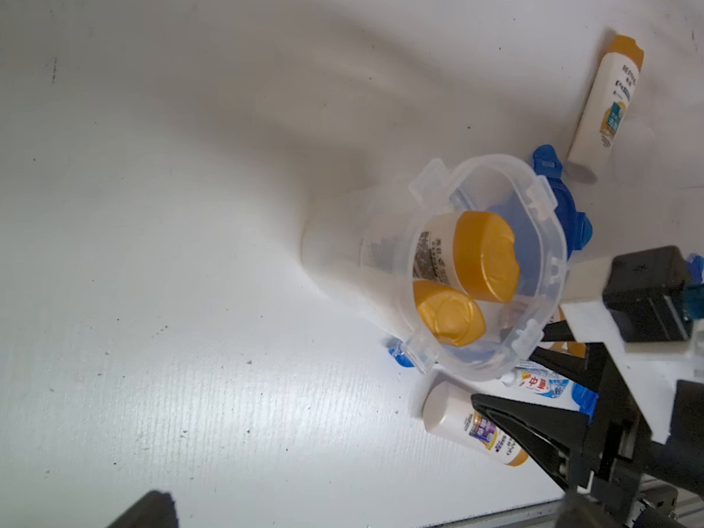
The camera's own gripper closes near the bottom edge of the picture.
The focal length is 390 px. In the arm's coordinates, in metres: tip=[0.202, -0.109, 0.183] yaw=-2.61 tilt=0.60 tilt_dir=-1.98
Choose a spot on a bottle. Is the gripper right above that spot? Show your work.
Bottle: at (619, 68)
Where the gripper would land: (233, 346)
Gap right in the image ≈ 0.321 m
Gap up in the image ≈ 0.198 m
Image right, in the arm's axes = (cos(yaw), sin(yaw)) = (cos(-2.61), sin(-2.61)) = (-0.862, -0.507)
Image up, in the arm's axes = (-sin(yaw), cos(yaw)) = (0.507, -0.862)
Move = gap right × image right + gap up × image up = 0.321 × (-0.862, -0.507) + 0.198 × (0.507, -0.862) = (-0.176, -0.333) m
Goal = tip + move = (0.202, -0.109) + (-0.176, -0.333) = (0.026, -0.442) m
Length of the move = √((-0.176)² + (-0.333)²) = 0.377 m
Lined up (within 0.02 m)? 0.377 ≥ 0.02, so no
